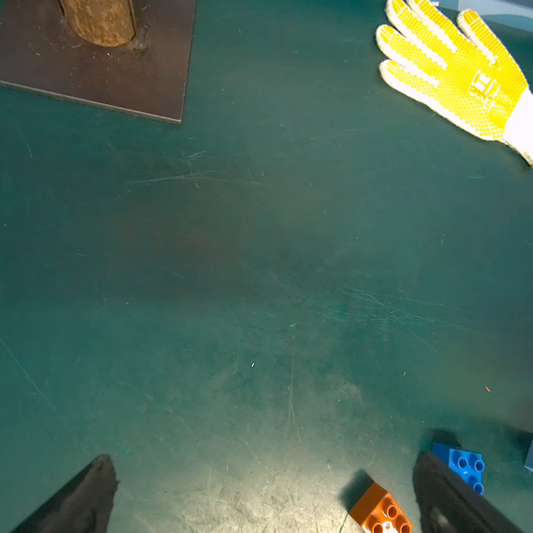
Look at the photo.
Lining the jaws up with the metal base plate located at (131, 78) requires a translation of 112 mm to the left and 117 mm up.
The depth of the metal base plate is 252 mm.
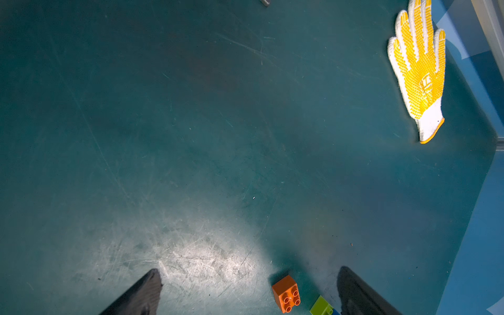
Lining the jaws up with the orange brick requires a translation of 51 mm to the right and 166 mm down.
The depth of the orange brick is 243 mm.
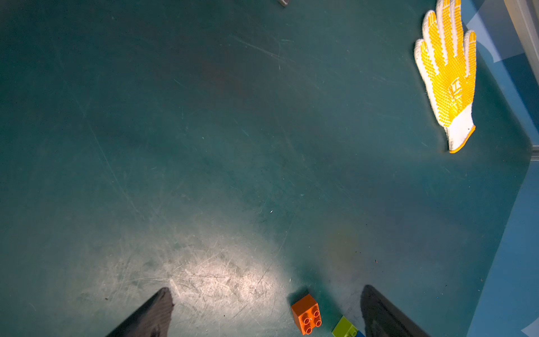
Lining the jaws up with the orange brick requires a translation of 51 mm to the right and 165 mm down.
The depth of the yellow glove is 289 mm.
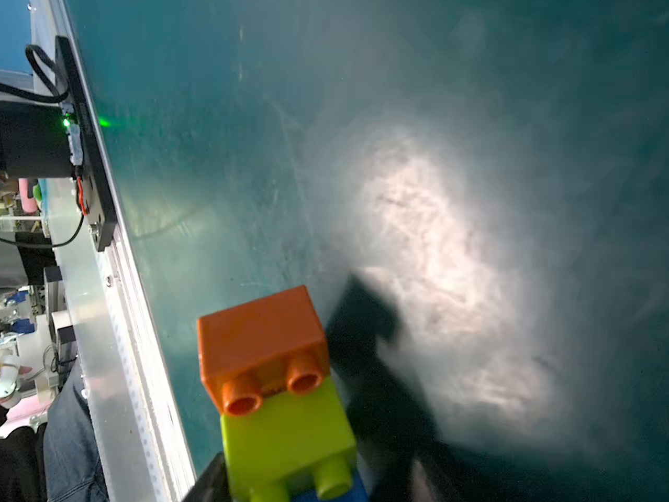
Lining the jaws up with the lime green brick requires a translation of 10 mm to the left and 20 mm up.
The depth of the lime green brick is 83 mm.
